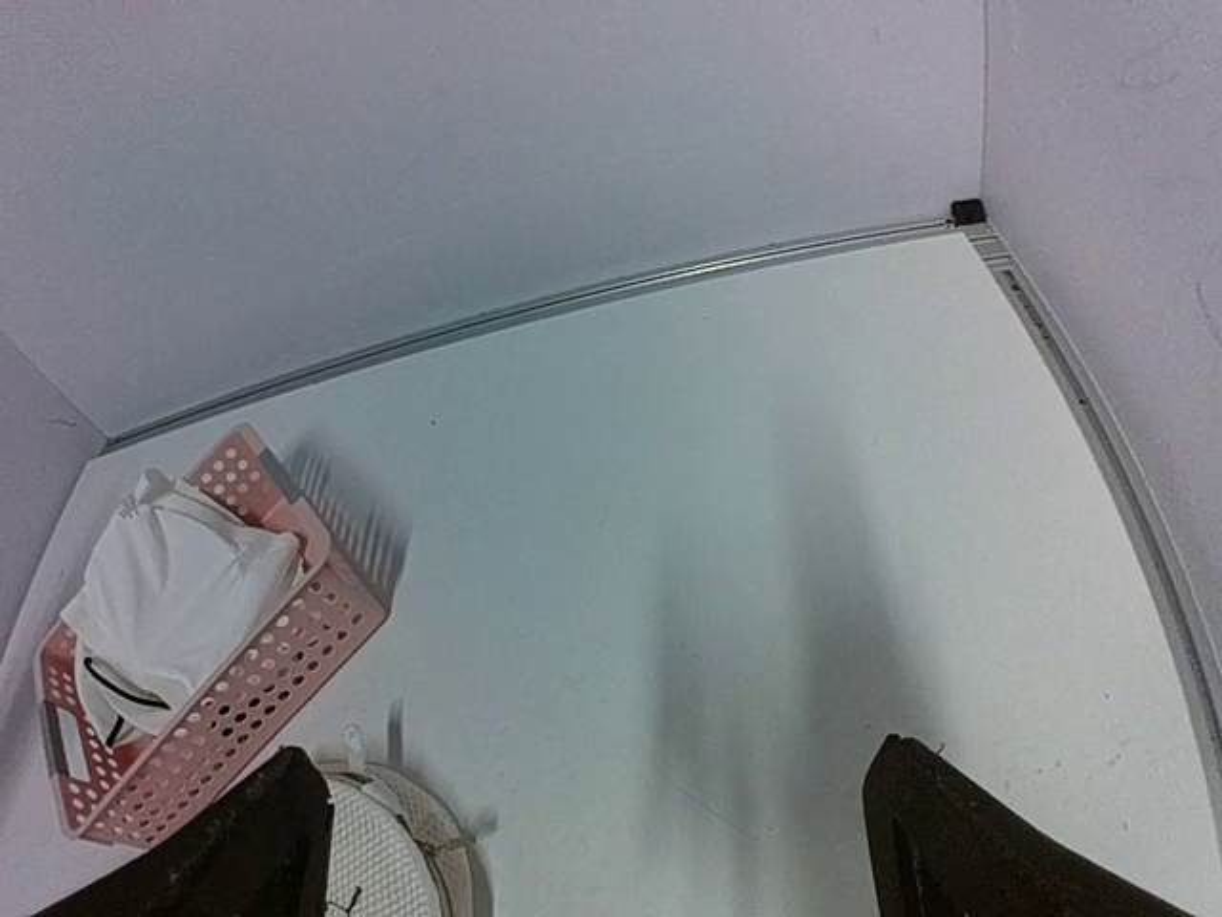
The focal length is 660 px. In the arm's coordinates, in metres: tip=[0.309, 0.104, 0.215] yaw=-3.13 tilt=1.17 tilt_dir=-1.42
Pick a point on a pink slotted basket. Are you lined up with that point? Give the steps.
Pink slotted basket: pixel (134, 791)
Spot straight below the gripper: (754, 867)
Error right in the image ≈ -0.365 m
Error up in the image ≈ 0.017 m
Image right, in the arm's axes = (cos(yaw), sin(yaw)) = (cos(-3.13), sin(-3.13)) = (-1.000, -0.012)
Image up, in the arm's axes = (-sin(yaw), cos(yaw)) = (0.012, -1.000)
Move = error right × image right + error up × image up = -0.365 × (-1.000, -0.012) + 0.017 × (0.012, -1.000) = (0.365, -0.013) m
Target = tip + move = (0.309, 0.104) + (0.365, -0.013) = (0.674, 0.091) m
Distance to move = √(0.365² + (-0.013)²) = 0.365 m
Lined up (within 0.02 m)? 0.365 ≥ 0.02, so no
